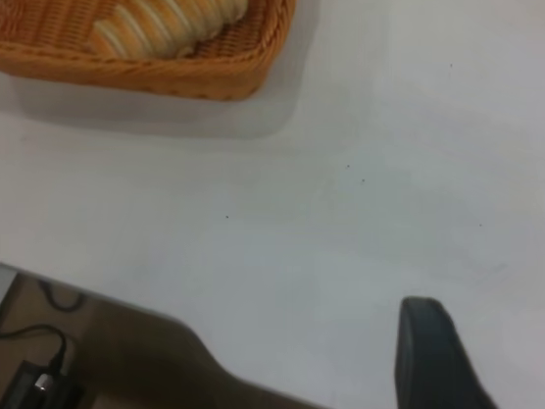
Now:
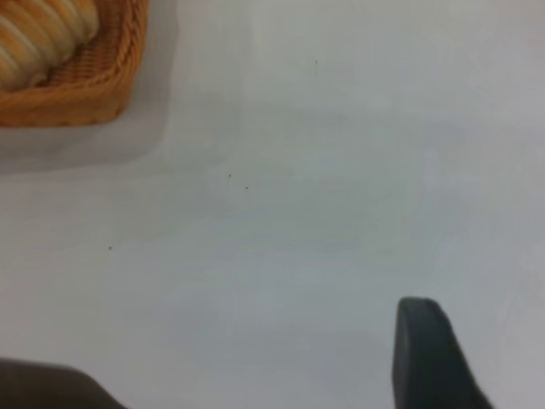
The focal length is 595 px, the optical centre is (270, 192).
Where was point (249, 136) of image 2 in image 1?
[374, 132]
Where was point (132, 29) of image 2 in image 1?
[280, 14]
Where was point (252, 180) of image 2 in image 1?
[370, 175]
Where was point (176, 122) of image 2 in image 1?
[305, 108]
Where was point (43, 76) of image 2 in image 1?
[190, 50]
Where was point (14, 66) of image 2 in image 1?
[167, 36]
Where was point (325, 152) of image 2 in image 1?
[450, 158]
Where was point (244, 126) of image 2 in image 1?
[370, 121]
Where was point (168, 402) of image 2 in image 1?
[260, 372]
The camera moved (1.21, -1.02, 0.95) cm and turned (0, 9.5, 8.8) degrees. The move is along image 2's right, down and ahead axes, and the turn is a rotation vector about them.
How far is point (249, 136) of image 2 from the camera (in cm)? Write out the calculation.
In image 1: (374, 132)
Lens distortion: small
Corrected for the turn = (374, 132) rotated by (0, -9.5, -8.8) degrees = (264, 125)
Disparity in x = 264 - 249 = 15 px
Pixels from centre = 264 - 270 = -6 px
Depth = (focal length * move right - pixels from centre * move ahead) / disparity = (595 * 1.21 - (-6) * 0.95) / 15 = (719.95 - (-5.7)) / 15 = 725.65 / 15 = 48.4 cm
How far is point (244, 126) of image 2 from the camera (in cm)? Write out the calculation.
In image 1: (370, 121)
Lens distortion: small
Corrected for the turn = (370, 121) rotated by (0, -9.5, -8.8) degrees = (259, 115)
Disparity in x = 259 - 244 = 15 px
Pixels from centre = 259 - 270 = -11 px
Depth = (focal length * move right - pixels from centre * move ahead) / disparity = (595 * 1.21 - (-11) * 0.95) / 15 = (719.95 - (-10.45)) / 15 = 730.4 / 15 = 48.7 cm
